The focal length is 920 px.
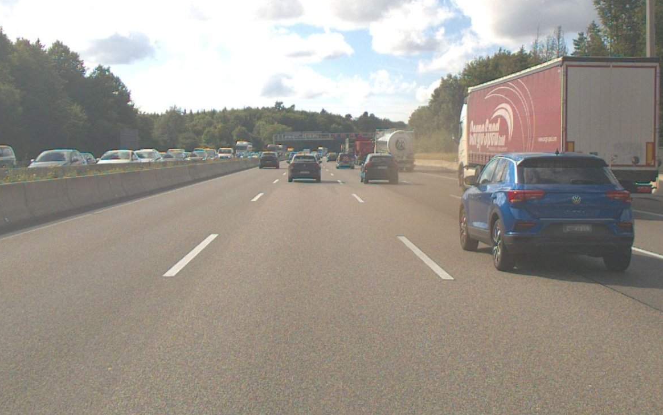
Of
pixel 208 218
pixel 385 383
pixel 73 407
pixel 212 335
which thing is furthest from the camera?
pixel 208 218

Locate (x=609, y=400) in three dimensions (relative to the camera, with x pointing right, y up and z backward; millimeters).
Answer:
(1750, -1154, -5870)

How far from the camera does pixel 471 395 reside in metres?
5.90

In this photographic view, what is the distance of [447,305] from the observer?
31.0ft

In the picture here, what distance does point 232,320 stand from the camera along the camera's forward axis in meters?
8.47

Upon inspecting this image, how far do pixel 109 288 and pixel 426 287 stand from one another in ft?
11.8

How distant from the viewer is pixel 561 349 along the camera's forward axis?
289 inches

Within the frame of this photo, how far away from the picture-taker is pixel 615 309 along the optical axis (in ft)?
30.3

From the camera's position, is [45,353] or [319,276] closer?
[45,353]

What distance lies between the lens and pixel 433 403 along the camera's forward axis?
580 centimetres

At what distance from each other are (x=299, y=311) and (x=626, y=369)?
333cm

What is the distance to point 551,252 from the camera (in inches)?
416

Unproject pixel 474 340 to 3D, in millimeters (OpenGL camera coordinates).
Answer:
(1185, -1041, -7688)

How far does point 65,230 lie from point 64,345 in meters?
11.1

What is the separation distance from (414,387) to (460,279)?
17.5 ft

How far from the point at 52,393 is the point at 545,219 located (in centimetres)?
638

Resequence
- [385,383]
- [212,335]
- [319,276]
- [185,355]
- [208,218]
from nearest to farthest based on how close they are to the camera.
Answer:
[385,383] → [185,355] → [212,335] → [319,276] → [208,218]

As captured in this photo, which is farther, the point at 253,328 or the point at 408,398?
the point at 253,328

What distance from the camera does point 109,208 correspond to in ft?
80.9

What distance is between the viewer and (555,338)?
7.80 metres

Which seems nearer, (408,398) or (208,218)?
(408,398)

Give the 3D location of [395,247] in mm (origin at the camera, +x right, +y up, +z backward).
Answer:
(1042, -622, -15158)

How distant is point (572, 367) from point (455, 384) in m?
1.01
